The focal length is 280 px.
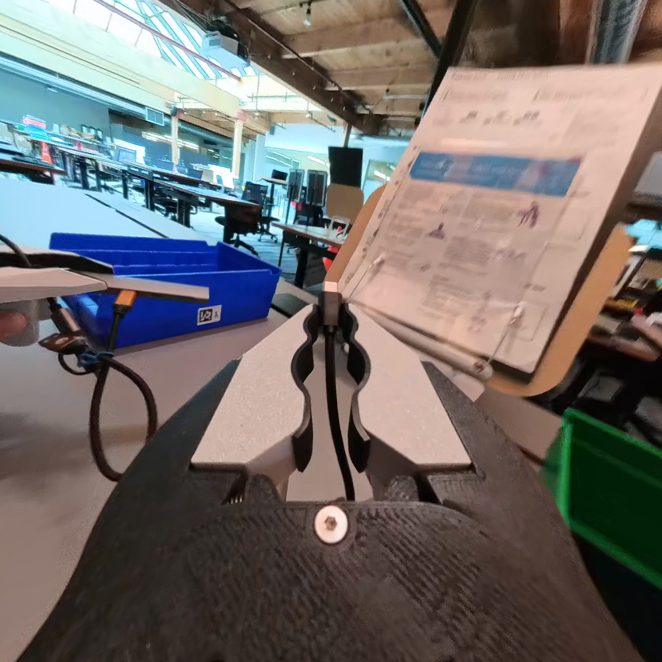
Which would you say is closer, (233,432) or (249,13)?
(233,432)

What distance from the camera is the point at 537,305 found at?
32.9 centimetres

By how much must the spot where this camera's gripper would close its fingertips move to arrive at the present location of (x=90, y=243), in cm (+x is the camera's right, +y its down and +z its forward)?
(-39.4, -12.9, 30.3)

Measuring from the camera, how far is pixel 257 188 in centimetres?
412.7

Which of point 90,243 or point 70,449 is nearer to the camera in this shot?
point 70,449

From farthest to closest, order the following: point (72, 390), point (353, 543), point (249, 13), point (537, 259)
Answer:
point (249, 13) > point (537, 259) > point (72, 390) > point (353, 543)

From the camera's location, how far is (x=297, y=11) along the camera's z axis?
13.877 feet

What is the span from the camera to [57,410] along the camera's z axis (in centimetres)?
26.5

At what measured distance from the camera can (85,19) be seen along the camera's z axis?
4419mm

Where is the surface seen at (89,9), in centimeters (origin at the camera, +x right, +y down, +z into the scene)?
(-379.5, -505.7, 436.4)

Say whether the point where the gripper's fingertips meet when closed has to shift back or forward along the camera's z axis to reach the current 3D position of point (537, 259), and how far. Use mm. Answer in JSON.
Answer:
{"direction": "forward", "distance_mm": 187}

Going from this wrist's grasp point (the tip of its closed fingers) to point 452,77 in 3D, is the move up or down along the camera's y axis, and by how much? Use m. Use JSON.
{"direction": "up", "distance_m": 0.413}

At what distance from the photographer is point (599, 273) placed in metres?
0.312

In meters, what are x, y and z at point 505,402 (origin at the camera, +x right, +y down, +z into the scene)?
(0.299, 0.122, 0.476)

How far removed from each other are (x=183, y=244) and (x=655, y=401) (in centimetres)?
393.8

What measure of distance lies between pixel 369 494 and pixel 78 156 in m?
6.183

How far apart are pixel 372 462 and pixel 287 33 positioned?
7.200 meters

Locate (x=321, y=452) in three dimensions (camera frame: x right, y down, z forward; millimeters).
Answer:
(-10, 128, 293)

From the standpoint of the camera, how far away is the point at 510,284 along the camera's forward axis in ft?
1.133

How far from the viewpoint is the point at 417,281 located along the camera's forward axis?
1.289 feet

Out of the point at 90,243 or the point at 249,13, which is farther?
the point at 249,13

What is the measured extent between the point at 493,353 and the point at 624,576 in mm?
204

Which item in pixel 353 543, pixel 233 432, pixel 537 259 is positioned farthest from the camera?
pixel 537 259

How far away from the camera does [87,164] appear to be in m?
4.457

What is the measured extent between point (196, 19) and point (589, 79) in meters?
6.078

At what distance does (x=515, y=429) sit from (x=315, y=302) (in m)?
0.495

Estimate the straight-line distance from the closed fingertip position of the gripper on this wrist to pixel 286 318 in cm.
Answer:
44.2
